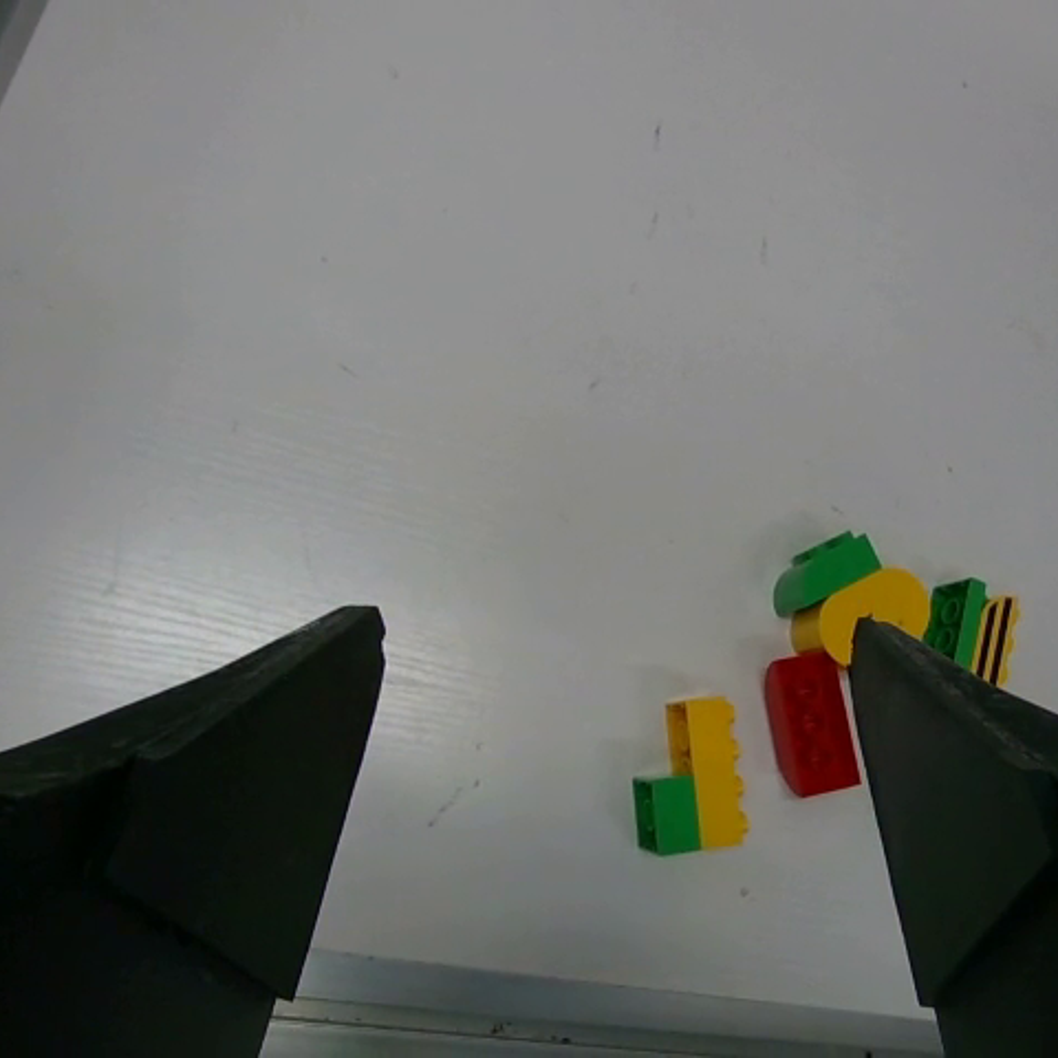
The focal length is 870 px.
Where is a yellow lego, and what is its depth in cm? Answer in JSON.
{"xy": [697, 721], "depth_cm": 37.6}
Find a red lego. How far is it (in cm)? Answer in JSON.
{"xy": [810, 726], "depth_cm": 40.1}
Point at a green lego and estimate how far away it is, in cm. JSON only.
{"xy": [668, 810], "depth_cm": 36.4}
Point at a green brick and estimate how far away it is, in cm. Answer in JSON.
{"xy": [957, 605], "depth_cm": 43.9}
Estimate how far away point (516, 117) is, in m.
0.453
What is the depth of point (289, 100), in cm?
42.0
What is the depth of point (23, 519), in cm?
34.9
